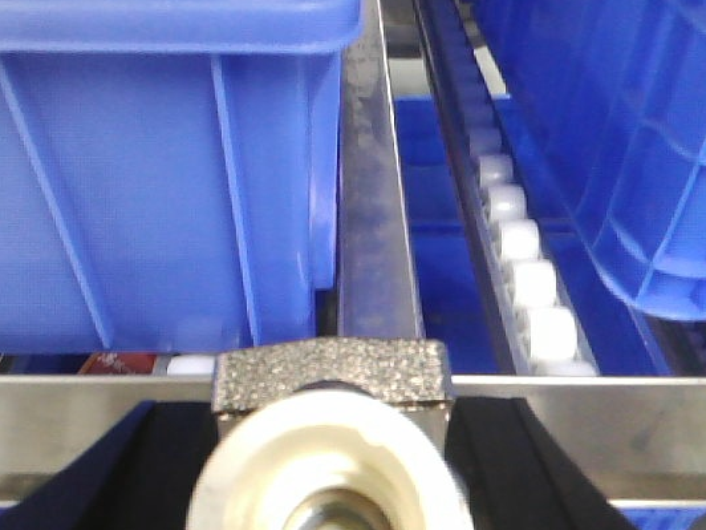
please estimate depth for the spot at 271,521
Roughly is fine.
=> 8 cm
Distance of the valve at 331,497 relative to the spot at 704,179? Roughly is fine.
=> 24 cm
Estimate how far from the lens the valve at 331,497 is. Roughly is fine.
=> 9 cm
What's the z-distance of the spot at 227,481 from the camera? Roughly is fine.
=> 8 cm
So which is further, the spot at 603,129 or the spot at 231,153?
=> the spot at 603,129
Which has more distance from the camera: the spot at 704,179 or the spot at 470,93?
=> the spot at 470,93
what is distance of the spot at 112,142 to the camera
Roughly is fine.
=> 22 cm
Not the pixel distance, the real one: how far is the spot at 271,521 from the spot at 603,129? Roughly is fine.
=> 31 cm
